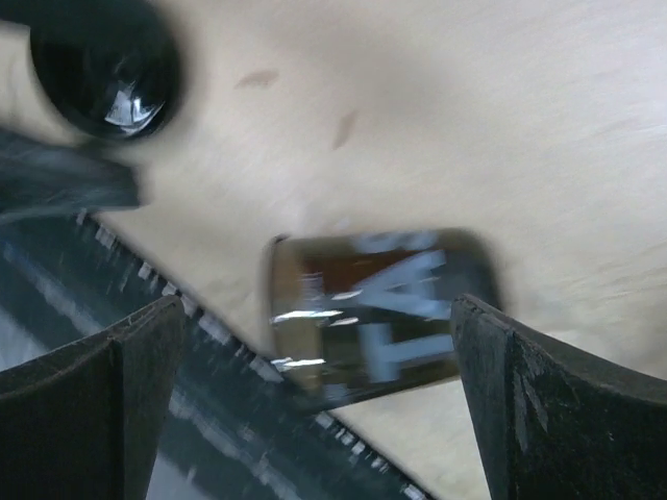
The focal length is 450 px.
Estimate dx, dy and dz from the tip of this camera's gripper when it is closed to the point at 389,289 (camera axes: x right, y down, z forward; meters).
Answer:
(0.028, -0.002, 0.035)

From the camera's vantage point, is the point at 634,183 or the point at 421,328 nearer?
the point at 421,328

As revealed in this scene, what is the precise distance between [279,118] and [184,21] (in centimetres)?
7.6

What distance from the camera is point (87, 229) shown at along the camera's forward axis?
297 mm

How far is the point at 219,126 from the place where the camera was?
0.256 metres

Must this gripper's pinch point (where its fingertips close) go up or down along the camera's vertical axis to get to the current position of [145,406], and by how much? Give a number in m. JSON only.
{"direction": "down", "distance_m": 0.022}

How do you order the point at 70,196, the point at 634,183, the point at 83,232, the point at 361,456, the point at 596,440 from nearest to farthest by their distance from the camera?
the point at 596,440
the point at 70,196
the point at 634,183
the point at 361,456
the point at 83,232

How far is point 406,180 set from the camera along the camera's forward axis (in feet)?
0.766

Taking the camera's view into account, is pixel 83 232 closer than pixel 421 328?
No

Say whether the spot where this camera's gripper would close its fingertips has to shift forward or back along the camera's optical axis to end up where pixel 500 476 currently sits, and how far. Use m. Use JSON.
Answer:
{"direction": "back", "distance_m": 0.039}

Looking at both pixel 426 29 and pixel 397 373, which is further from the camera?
pixel 426 29

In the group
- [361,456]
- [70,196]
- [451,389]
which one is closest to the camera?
[70,196]

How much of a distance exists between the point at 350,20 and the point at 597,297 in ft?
0.594

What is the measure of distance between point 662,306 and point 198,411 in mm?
273

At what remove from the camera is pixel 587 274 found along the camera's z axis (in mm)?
220

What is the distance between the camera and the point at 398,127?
229 millimetres

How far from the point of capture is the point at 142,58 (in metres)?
0.251

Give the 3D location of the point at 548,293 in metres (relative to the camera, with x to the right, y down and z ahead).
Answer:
(0.107, 0.022, 0.226)

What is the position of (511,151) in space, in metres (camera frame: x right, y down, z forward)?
(0.084, -0.047, 0.217)

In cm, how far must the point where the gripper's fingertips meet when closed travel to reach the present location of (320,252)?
4.3

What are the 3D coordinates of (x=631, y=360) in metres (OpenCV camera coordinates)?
(0.146, 0.054, 0.223)

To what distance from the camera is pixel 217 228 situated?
10.67 inches

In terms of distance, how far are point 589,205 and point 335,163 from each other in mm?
125

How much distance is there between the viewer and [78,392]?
0.270 ft

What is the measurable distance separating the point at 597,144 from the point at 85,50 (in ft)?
0.908

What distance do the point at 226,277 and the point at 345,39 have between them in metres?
0.150

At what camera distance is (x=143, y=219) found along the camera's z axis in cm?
28.5
